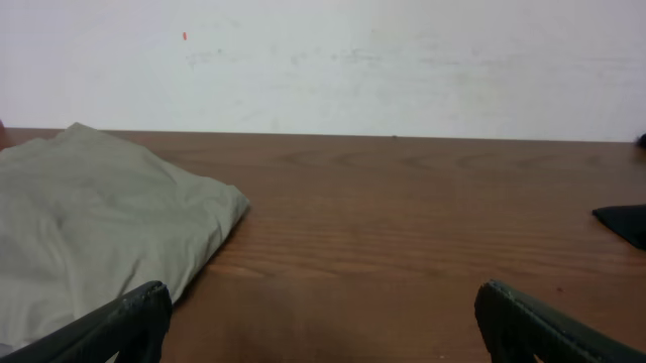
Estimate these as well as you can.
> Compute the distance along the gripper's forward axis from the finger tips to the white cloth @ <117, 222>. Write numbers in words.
Sixteen centimetres
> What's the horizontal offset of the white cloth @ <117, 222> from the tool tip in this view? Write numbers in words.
Seventeen centimetres left
